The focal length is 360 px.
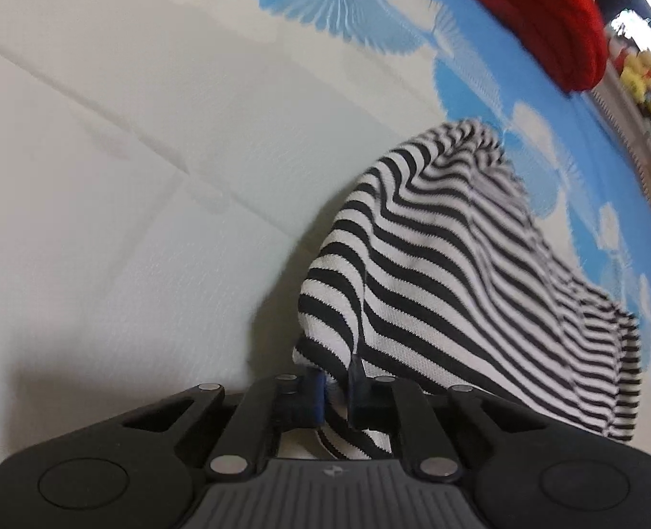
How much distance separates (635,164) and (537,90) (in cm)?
106.4

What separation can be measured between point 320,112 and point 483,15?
65.1 centimetres

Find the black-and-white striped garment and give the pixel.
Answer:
(465,290)

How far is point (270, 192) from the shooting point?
24.7 centimetres

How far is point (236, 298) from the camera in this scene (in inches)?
8.48

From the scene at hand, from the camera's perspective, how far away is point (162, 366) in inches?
7.21

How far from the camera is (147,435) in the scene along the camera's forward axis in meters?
0.07

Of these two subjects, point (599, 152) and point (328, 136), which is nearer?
point (328, 136)

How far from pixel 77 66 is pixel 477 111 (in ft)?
1.51

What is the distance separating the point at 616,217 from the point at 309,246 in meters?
0.87

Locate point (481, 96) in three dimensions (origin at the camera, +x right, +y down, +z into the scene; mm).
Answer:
(224, -247, 445)

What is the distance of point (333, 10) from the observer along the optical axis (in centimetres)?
34.2

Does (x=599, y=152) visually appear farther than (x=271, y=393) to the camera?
Yes

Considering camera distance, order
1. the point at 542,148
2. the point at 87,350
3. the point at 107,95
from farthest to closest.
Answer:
the point at 542,148 > the point at 107,95 > the point at 87,350

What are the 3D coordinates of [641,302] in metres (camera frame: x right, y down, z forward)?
(0.828, 0.091, 0.663)

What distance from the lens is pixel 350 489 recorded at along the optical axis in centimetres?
5.4

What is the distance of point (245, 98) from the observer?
0.26 m

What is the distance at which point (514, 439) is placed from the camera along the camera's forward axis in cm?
6.2
